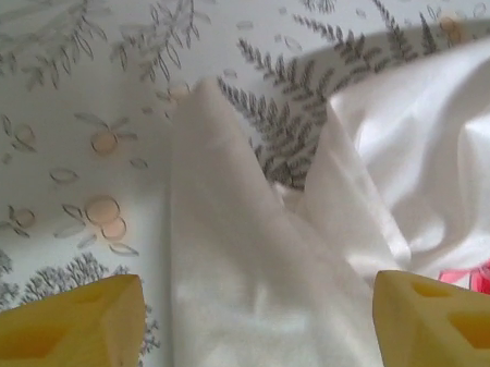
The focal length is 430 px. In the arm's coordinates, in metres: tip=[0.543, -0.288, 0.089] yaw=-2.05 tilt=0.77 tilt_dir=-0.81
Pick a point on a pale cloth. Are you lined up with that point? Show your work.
Pale cloth: at (423, 184)
Where the gripper would land, going straight down: (216, 279)
Gap right in the image ~ 0.088 m
Gap up in the image ~ 0.034 m
Image right, in the arm's axes = (cos(yaw), sin(yaw)) = (cos(-2.05), sin(-2.05)) = (-0.461, -0.887)
Image up, in the arm's axes = (-sin(yaw), cos(yaw)) = (0.887, -0.461)
Move = gap right * image right + gap up * image up = 0.088 * (-0.461, -0.887) + 0.034 * (0.887, -0.461) = (-0.010, -0.094) m
Target = tip + move = (0.543, -0.288) + (-0.010, -0.094) = (0.533, -0.382) m
Length of the move = sqrt((-0.010)**2 + (-0.094)**2) = 0.095 m
Lined up (within 0.02 m)? 0.095 >= 0.02, so no
